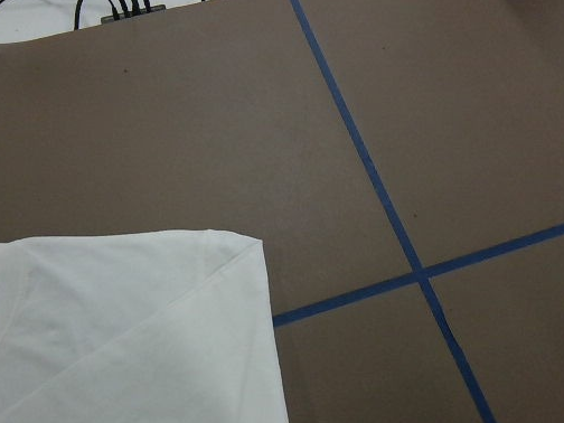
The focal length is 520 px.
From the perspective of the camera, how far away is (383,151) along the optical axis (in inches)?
21.10

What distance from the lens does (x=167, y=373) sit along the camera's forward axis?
1.395 feet

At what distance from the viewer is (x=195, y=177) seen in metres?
0.52

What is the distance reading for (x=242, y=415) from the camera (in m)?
0.41

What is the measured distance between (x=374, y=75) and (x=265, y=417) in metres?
0.38

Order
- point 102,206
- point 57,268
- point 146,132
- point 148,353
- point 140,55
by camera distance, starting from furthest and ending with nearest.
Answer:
point 140,55 > point 146,132 > point 102,206 > point 57,268 > point 148,353

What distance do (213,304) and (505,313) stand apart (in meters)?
0.26

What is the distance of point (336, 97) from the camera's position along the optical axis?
0.57 metres

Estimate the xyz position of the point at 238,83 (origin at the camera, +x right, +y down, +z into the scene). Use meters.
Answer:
(-0.048, -0.141, 0.575)

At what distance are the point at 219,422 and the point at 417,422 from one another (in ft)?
0.52

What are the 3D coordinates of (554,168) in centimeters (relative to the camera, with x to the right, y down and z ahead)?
(27.6, -4.4, 52.9)

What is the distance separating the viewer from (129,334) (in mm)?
442

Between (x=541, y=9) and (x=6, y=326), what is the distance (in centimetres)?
67.7

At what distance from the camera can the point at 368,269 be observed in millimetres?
475

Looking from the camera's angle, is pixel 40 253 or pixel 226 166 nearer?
pixel 40 253

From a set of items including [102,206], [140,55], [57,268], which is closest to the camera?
[57,268]

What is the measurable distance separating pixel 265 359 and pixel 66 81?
380mm

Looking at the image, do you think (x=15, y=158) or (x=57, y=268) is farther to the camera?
(x=15, y=158)

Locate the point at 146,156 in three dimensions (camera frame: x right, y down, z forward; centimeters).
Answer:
(-13.9, -5.7, 52.9)

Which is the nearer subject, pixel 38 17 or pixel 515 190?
pixel 515 190

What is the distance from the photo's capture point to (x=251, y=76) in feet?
1.90

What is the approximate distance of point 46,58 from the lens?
1.927ft

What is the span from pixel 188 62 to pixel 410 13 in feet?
0.89
